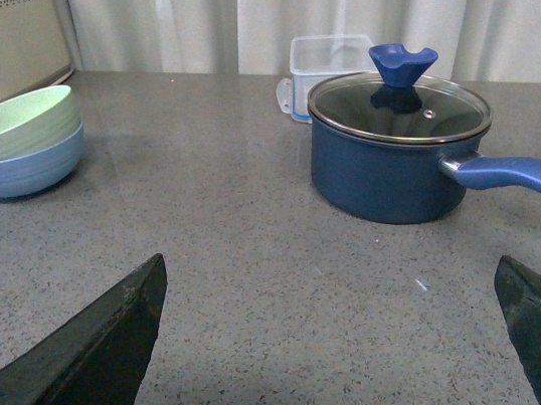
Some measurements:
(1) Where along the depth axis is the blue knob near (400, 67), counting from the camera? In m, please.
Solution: 0.339 m or so.
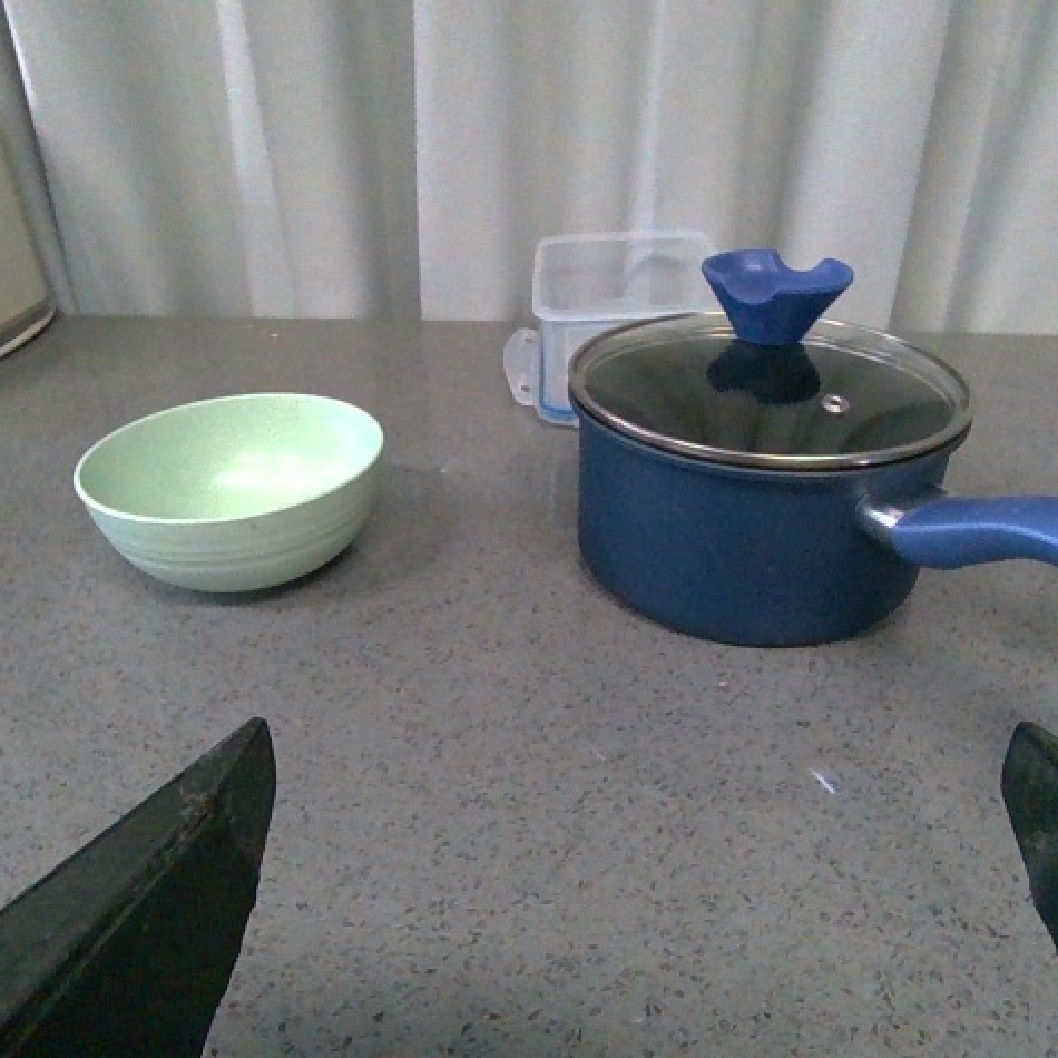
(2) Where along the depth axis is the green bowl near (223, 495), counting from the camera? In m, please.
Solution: 0.447 m or so.
